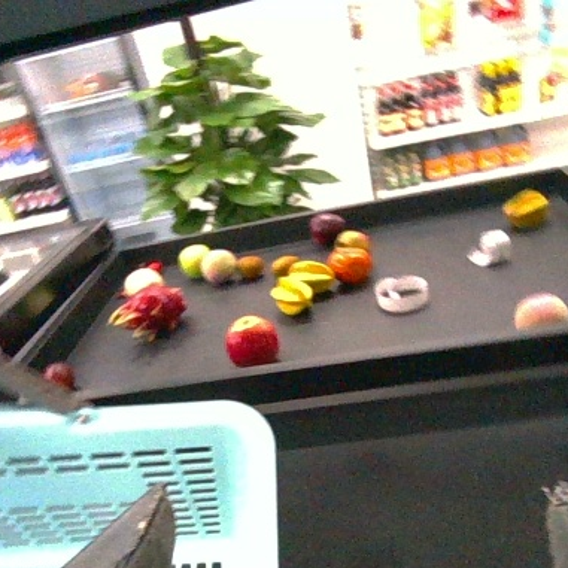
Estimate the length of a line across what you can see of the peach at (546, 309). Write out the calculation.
True span ≈ 8.0 cm
Edges: (515, 316), (567, 305)
Apparent span = √((567 - 515)² + (316 - 305)²) = 53 px
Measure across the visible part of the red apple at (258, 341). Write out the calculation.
True span ≈ 9.2 cm
Edges: (225, 341), (279, 341)
Apparent span = 279 - 225 = 54 px
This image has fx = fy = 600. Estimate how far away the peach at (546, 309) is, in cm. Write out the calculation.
Depth = focal length × true span / apparent span = 600 × 8.0 / 53 = 90.6 cm
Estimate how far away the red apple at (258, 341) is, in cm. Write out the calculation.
Depth = focal length × true span / apparent span = 600 × 9.2 / 54 = 102.2 cm
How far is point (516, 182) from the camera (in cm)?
141.5
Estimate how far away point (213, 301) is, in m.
1.300
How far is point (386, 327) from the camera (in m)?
1.069
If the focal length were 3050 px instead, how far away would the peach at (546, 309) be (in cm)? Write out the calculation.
Depth = focal length × true span / apparent span = 3050 × 8.0 / 53 = 460.4 cm
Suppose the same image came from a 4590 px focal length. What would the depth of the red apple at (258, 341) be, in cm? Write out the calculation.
Depth = focal length × true span / apparent span = 4590 × 9.2 / 54 = 782.0 cm
